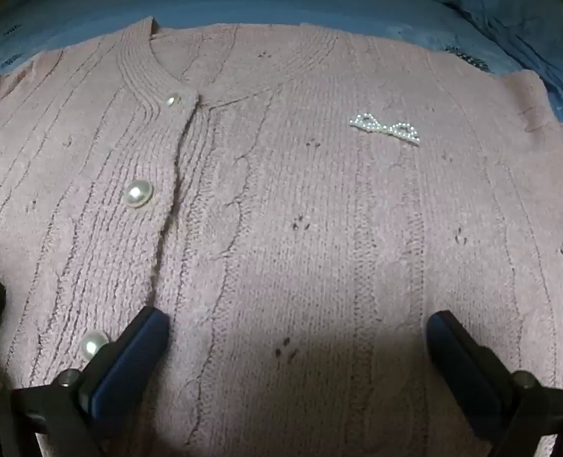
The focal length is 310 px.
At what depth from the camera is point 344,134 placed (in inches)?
6.09

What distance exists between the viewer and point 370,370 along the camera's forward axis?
0.311 ft

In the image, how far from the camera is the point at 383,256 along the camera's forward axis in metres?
0.118

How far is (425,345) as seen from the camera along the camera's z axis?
9.9 centimetres

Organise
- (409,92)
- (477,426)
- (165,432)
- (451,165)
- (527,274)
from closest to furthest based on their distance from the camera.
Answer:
(477,426)
(165,432)
(527,274)
(451,165)
(409,92)

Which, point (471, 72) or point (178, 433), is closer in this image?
point (178, 433)

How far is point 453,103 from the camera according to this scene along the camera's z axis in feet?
0.590

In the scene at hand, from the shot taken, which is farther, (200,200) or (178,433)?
(200,200)

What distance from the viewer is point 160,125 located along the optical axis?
152 mm

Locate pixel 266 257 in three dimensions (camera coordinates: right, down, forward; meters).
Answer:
(-0.006, 0.011, 0.118)

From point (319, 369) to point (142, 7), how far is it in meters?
0.484

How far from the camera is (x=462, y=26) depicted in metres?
0.344

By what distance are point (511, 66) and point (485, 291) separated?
31.3 centimetres

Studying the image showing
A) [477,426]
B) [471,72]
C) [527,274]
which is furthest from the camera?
[471,72]

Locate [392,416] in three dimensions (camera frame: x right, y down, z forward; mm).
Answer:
(36, 63, 86)

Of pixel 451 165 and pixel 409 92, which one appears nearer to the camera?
pixel 451 165

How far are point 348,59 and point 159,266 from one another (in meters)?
0.188

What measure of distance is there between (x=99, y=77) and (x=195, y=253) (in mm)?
187

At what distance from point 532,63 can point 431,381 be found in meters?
0.408

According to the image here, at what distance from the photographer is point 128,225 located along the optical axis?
120 mm

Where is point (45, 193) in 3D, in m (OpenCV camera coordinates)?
(-0.127, -0.018, 0.132)

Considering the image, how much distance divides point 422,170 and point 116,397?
156 mm

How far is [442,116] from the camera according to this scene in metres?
0.169
